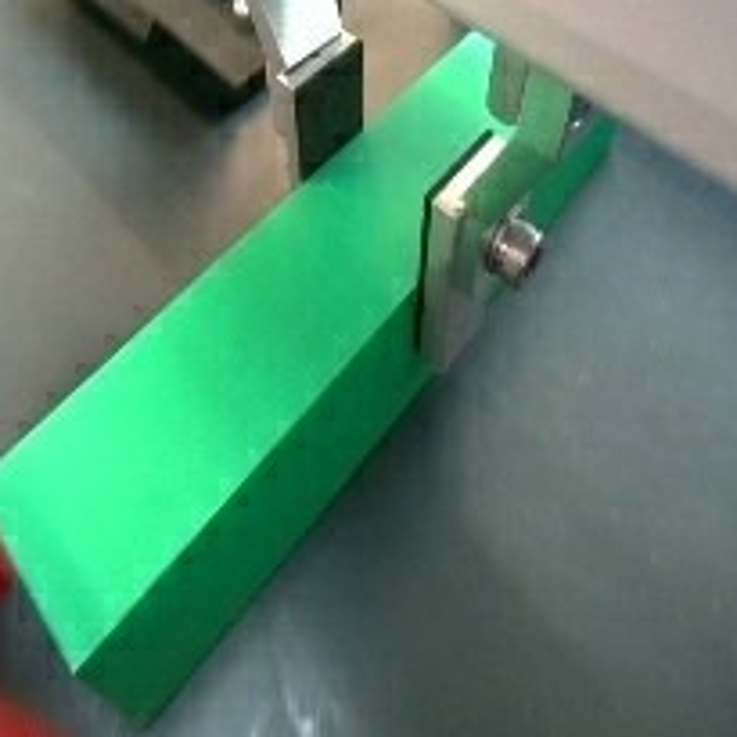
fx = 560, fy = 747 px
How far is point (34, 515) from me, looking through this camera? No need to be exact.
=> 11 centimetres.
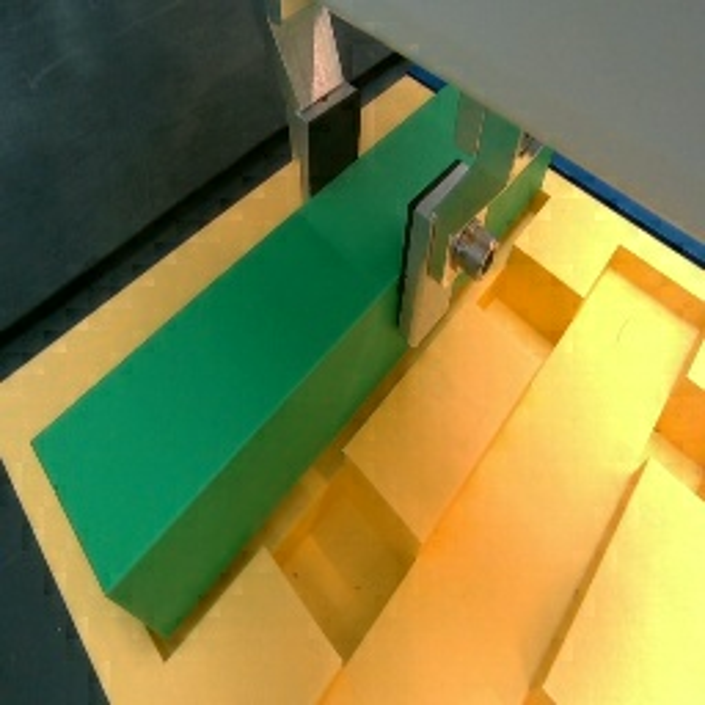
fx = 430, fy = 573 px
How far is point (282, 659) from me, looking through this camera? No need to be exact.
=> 11 centimetres.
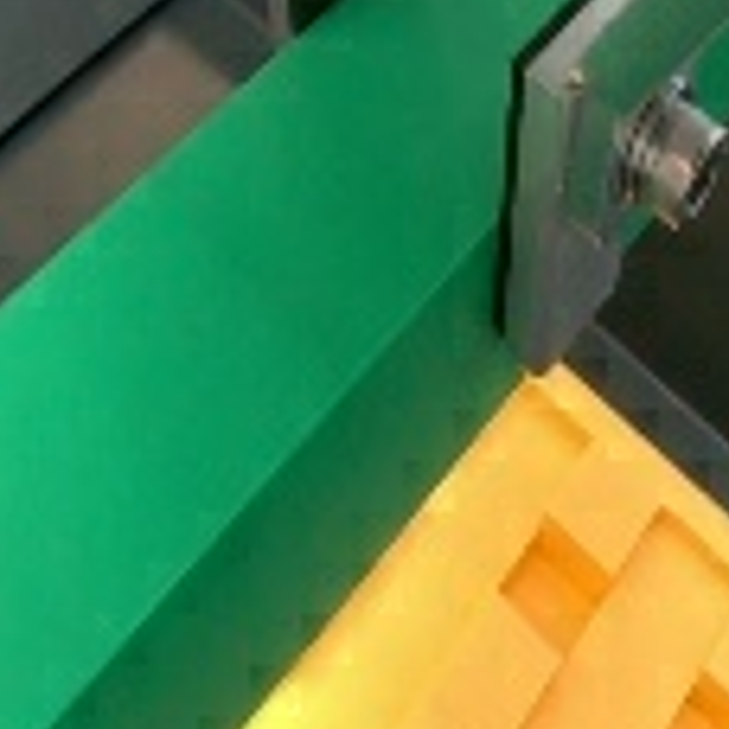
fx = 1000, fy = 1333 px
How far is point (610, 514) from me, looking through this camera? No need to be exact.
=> 39 centimetres.
